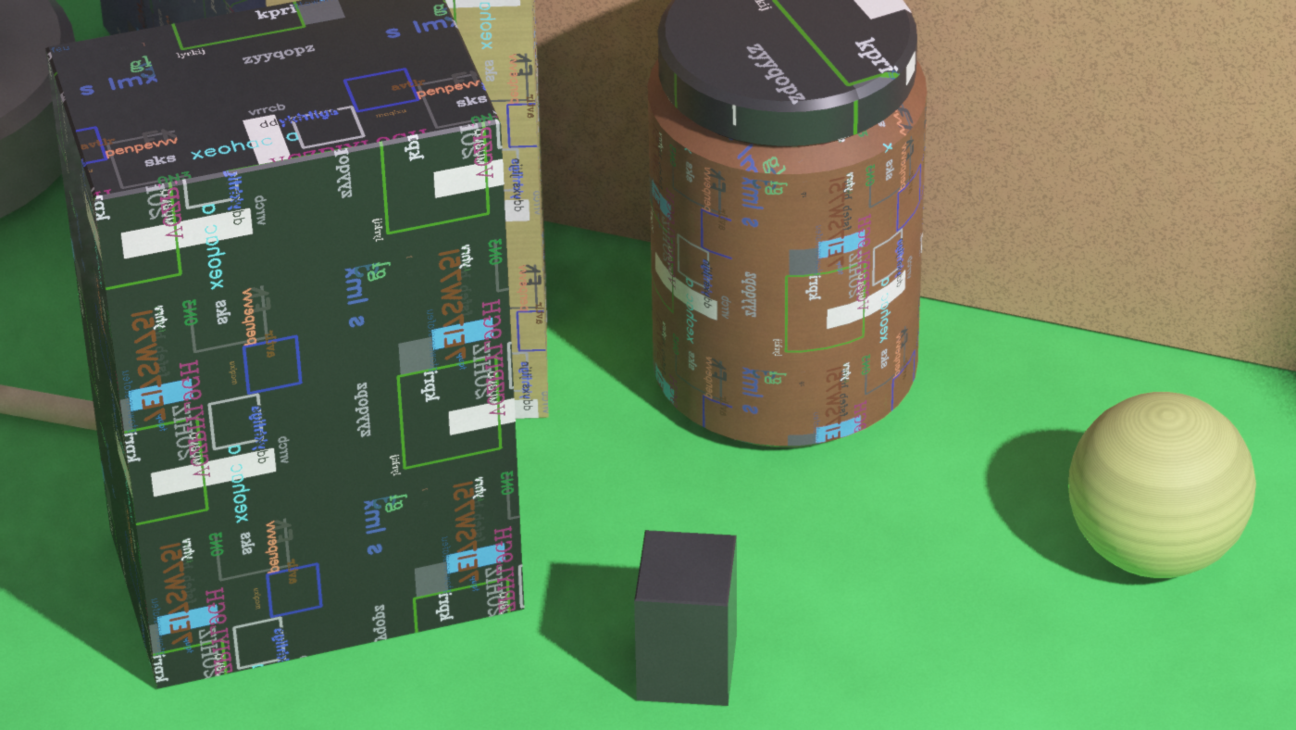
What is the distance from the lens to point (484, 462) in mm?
1082

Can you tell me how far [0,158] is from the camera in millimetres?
1233

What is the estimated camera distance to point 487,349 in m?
1.058

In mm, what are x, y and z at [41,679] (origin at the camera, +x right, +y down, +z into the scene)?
(-159, 82, 1103)

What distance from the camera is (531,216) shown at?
3.710 ft

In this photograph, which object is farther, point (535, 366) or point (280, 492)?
point (535, 366)

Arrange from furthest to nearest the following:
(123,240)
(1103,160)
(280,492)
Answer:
(1103,160), (280,492), (123,240)

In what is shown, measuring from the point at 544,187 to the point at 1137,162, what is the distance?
182 millimetres

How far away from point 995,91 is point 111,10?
30.4 cm

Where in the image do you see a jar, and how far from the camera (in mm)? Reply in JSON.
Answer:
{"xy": [786, 214], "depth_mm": 1106}

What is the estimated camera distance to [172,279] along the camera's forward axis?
39.95 inches

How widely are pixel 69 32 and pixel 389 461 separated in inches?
10.04

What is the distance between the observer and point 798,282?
1121 mm

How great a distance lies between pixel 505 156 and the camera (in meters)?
1.117

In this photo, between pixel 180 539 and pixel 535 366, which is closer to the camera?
pixel 180 539

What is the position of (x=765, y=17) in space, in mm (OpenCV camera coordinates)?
(31, -92, 1117)

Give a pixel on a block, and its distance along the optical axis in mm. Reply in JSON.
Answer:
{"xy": [686, 617], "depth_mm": 1072}

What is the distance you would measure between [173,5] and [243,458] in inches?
9.22

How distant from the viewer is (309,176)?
100.7 centimetres
